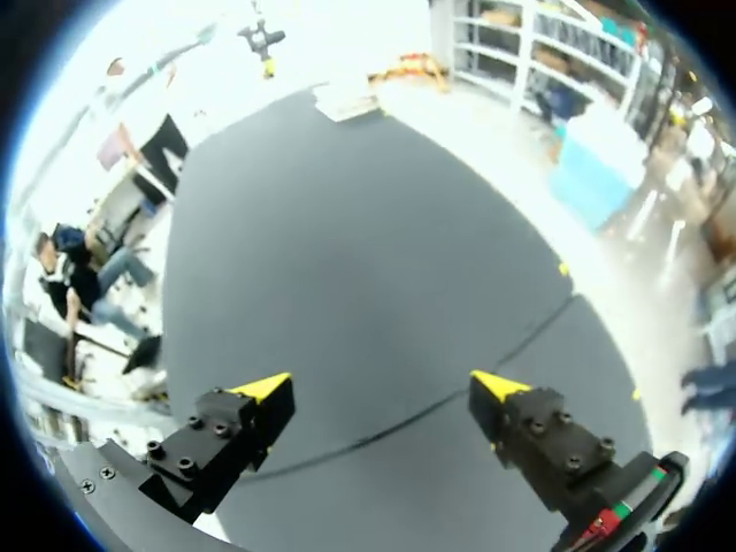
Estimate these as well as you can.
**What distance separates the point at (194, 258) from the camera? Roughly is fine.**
Depth: 40 cm.

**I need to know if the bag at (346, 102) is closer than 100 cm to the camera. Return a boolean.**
True

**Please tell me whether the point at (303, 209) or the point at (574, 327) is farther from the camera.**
The point at (303, 209), by depth.

